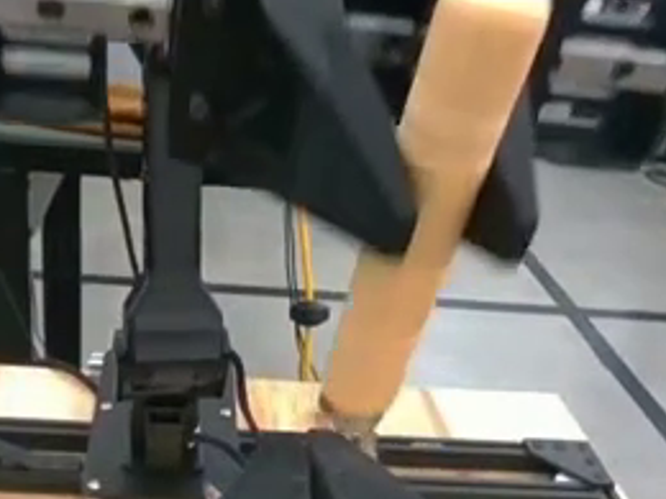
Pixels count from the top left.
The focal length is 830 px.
[request] Work out how far the point at 37,211 is from the camera's viewpoint. (Unit: cm) A rough figure will do. Just the number.
[reply] 112
[request] Report the depth value at the point at 24,208. (Unit: cm) A rough figure will do. Just the number.
[reply] 107
[request] Depth reading at the point at 380,359? (Unit: cm) A rough figure will do. Just the number.
[reply] 18
[request] how far is the point at 37,211 from the point at 24,208 in real life
(Unit: cm) A rough figure will do. Just the number.
[reply] 4
[request] How far does the camera sit from the point at 495,62? (Unit: cm) A rough figure will do. Just the number.
[reply] 14
